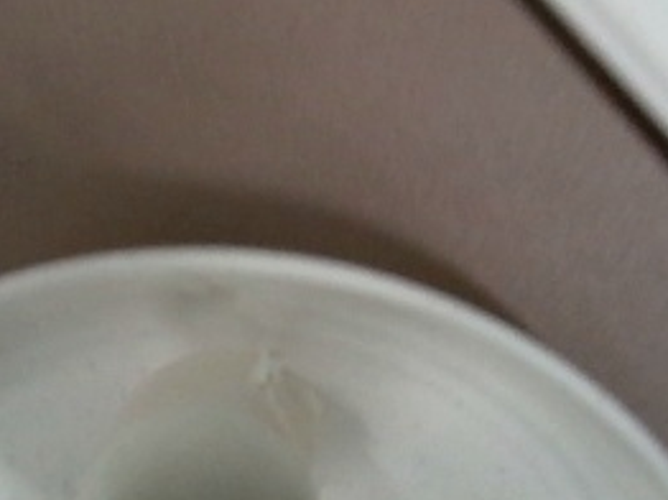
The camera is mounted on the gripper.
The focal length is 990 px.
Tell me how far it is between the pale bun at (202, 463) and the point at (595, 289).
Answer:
Best guess: 8.2 centimeters.
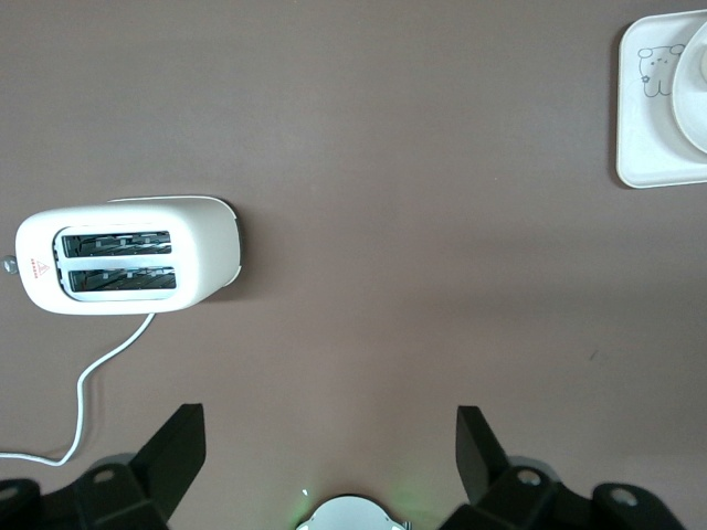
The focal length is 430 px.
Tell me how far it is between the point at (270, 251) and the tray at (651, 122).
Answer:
Best guess: 56.5 centimeters.
